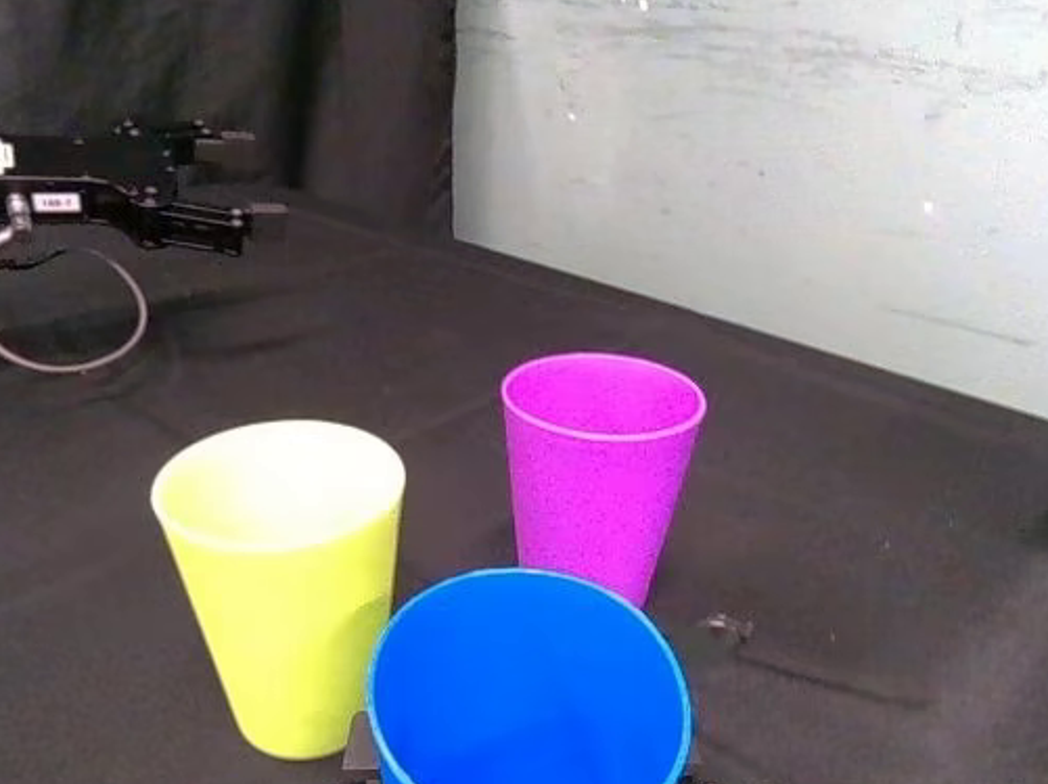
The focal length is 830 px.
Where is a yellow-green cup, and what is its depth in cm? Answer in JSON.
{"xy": [277, 513], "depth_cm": 24.2}
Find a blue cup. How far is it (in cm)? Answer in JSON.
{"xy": [528, 697], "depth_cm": 18.3}
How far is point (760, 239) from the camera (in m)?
0.789
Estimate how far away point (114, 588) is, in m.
0.303
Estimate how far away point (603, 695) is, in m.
0.175
